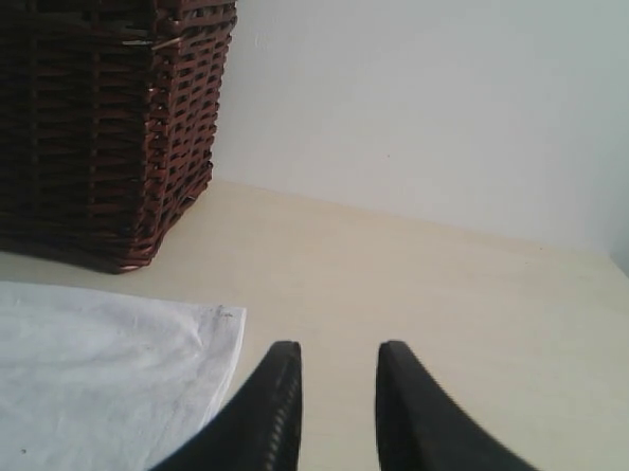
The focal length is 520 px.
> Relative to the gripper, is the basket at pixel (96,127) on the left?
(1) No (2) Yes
(2) Yes
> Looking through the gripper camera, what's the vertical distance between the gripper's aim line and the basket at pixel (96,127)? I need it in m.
Up: 0.008 m
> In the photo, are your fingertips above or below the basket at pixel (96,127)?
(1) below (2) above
(1) below
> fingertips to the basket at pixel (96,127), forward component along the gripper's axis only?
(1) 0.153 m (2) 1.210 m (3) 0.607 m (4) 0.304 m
(4) 0.304 m
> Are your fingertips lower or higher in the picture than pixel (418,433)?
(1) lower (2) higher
(2) higher
